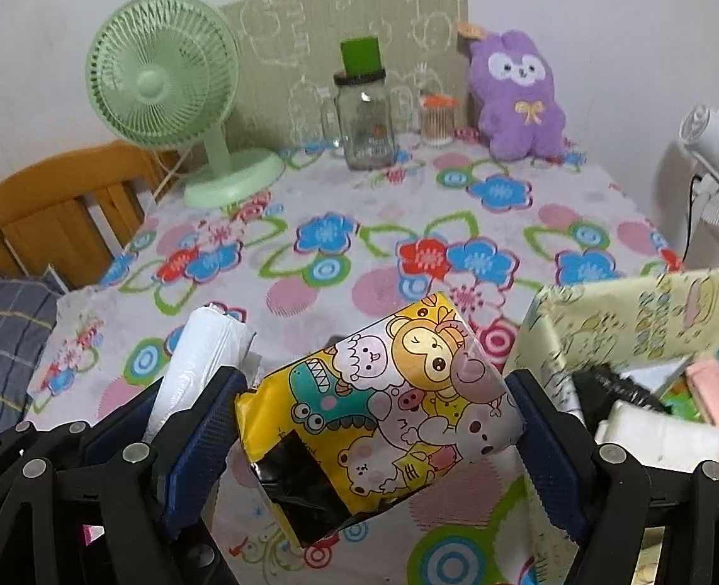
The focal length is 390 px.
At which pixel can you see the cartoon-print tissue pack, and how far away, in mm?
[383,407], 101 mm

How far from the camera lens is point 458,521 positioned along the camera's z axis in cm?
19.8

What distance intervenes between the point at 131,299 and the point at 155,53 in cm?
29.0

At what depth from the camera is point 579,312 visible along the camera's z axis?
7.58 inches

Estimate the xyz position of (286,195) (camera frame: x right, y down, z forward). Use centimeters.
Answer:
(-10.3, -13.3, 52.1)

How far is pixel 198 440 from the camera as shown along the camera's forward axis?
8.1 cm

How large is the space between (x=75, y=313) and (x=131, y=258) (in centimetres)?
22.9

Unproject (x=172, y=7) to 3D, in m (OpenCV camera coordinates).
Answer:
(-0.218, -0.317, 0.314)

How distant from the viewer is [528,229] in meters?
0.383

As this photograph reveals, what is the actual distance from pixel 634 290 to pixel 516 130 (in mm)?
375

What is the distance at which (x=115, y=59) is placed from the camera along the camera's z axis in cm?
33.7

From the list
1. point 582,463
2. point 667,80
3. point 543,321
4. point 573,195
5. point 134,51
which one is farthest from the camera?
point 667,80

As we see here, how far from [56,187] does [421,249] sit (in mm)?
821

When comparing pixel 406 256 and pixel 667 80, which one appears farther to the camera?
pixel 667 80

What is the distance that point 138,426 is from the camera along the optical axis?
0.379ft

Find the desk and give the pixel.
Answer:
[314,242]

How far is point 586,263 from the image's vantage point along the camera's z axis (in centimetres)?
33.3

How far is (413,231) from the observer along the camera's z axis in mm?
413

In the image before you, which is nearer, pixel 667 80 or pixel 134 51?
pixel 134 51
